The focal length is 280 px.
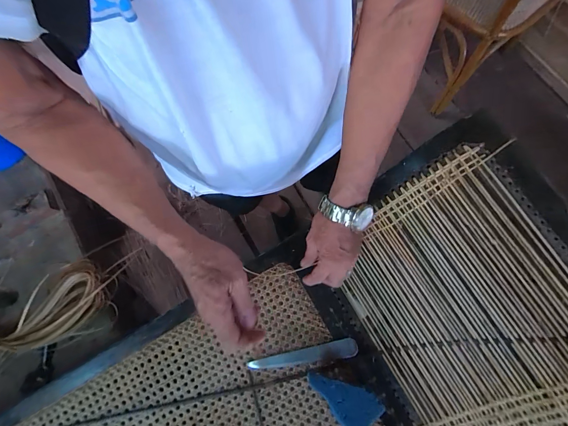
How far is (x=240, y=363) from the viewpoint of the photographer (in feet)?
1.531

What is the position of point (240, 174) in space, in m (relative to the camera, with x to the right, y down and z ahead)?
(-0.058, -0.052, 0.371)

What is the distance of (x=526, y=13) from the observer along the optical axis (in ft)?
3.172

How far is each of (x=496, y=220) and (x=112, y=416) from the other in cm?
65.8

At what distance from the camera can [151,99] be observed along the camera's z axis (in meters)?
0.230

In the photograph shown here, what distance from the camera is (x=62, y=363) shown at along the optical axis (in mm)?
560

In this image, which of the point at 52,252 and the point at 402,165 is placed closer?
the point at 402,165

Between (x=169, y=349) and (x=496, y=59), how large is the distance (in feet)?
6.239

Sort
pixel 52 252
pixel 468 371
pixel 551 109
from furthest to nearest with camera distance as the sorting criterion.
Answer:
pixel 551 109 > pixel 52 252 > pixel 468 371

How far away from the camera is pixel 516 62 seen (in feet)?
4.535

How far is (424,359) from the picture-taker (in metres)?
0.439

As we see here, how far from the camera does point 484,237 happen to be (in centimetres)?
39.6

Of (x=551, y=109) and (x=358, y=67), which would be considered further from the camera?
(x=551, y=109)

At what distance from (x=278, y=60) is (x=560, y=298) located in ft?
1.475

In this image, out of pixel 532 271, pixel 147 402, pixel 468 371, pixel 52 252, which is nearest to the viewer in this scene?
pixel 532 271

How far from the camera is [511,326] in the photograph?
38.7cm

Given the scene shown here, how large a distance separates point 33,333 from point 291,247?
1.696 feet

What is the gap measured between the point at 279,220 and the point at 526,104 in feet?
4.412

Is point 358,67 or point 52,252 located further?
point 52,252

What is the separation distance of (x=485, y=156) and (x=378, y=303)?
275 millimetres

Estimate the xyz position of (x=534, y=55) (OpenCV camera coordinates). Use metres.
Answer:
(1.174, -0.739, 1.306)

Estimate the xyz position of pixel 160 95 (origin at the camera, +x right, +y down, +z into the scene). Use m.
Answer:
(-0.100, -0.096, 0.226)

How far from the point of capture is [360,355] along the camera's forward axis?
46.4cm
